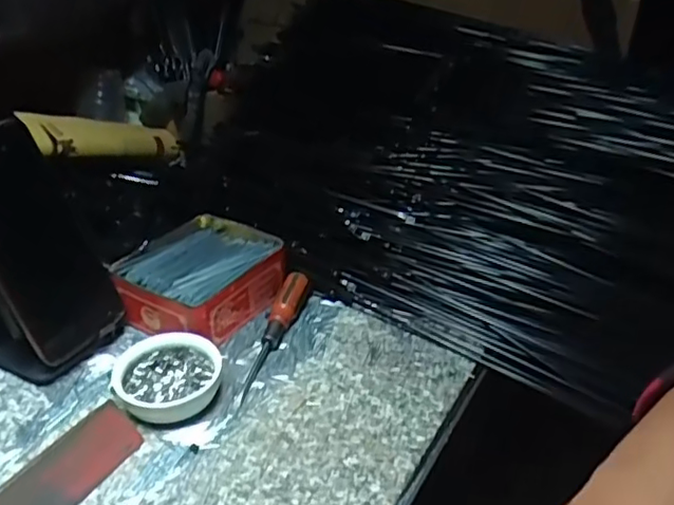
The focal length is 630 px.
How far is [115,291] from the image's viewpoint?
50.5 centimetres

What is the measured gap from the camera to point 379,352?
502 millimetres

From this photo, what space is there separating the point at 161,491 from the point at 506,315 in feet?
0.978

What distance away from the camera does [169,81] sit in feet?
2.577

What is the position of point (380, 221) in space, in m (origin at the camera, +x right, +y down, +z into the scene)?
(0.041, -0.029, 0.597)

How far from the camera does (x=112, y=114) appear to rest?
2.540 ft

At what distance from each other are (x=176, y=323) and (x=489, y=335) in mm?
247

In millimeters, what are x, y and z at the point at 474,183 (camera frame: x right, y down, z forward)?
(129, -65, 591)

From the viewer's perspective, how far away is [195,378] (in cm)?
44.9

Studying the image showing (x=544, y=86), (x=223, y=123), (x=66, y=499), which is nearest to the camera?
(x=66, y=499)

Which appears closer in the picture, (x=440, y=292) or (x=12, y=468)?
(x=12, y=468)

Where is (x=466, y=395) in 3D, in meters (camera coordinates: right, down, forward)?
(0.094, 0.104, 0.459)

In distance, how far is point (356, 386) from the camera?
0.468 meters

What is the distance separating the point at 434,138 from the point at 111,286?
336 millimetres

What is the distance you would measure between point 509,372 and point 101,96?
0.570 metres

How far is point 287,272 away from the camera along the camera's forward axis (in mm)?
566

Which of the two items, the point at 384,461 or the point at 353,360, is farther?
the point at 353,360

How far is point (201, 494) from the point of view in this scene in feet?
1.256

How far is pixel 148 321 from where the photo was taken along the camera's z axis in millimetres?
504

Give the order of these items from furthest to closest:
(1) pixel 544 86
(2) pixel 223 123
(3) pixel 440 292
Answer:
(2) pixel 223 123
(1) pixel 544 86
(3) pixel 440 292

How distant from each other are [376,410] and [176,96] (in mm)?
498

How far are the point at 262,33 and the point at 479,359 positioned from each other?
0.511 meters

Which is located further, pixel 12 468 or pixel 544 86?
pixel 544 86
